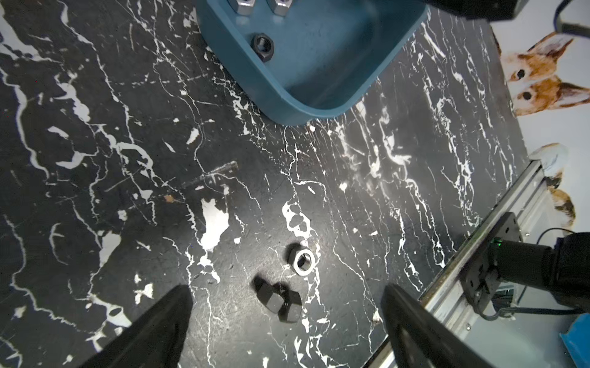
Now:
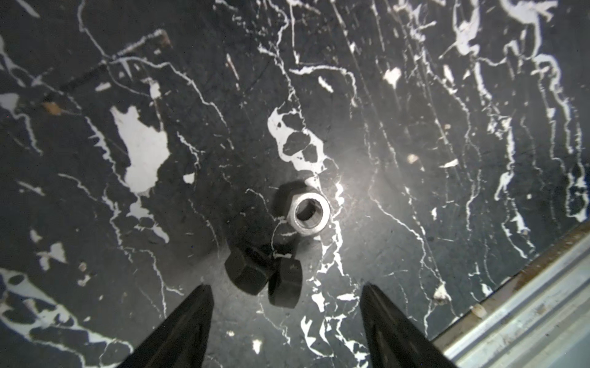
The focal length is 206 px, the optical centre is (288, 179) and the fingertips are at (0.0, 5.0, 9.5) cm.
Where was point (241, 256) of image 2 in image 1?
[270, 288]
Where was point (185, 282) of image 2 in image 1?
[225, 312]
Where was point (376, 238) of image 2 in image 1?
[338, 279]
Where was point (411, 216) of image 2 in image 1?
[356, 264]
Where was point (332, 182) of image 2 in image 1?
[314, 243]
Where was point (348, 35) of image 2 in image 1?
[322, 167]
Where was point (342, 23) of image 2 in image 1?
[319, 161]
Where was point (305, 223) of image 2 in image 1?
[301, 268]
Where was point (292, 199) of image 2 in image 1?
[295, 253]
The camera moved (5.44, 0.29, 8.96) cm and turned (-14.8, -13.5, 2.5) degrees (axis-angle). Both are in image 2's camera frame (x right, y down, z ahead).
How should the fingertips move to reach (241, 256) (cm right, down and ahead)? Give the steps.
Match in image 1: (270, 288)
Lens distortion: small
With the camera's turn undone = (270, 288) rotated by (14.8, 13.5, -2.5) degrees = (322, 227)
Disparity in x = 322 - 241 = 81 px
Pixels from centre = 322 - 288 = 34 px
Depth = (focal length · move right - pixels from centre · move ahead) / disparity = (206 · 5.44 - 34 · 8.96) / 81 = (1120.64 - 304.64) / 81 = 816 / 81 = 10.1 cm
Right of the camera ≈ -2.3 cm
Down from the camera ≈ 3.5 cm
Offset = (right, down, depth) - fingertips = (-2.3, 3.5, 10.1) - (0.0, 5.0, 9.5) = (-2.3, -1.5, 0.6) cm
Would the fingertips close on that exact spot? maybe
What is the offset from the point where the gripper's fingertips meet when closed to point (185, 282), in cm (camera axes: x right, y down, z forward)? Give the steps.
Match in image 1: (225, 312)
Lens distortion: small
With the camera's turn undone = (225, 312) rotated by (14.8, 13.5, -2.5) degrees = (284, 244)
Disparity in x = 284 - 185 = 99 px
Pixels from centre = 284 - 288 = -4 px
Depth = (focal length · move right - pixels from centre · move ahead) / disparity = (206 · 5.44 - (-4) · 8.96) / 99 = (1120.64 - (-35.84)) / 99 = 1156.48 / 99 = 11.7 cm
Right of the camera ≈ -5.8 cm
Down from the camera ≈ 5.5 cm
Offset = (right, down, depth) - fingertips = (-5.8, 5.5, 11.7) - (0.0, 5.0, 9.5) = (-5.8, 0.5, 2.2) cm
Would the fingertips close on that exact spot? no
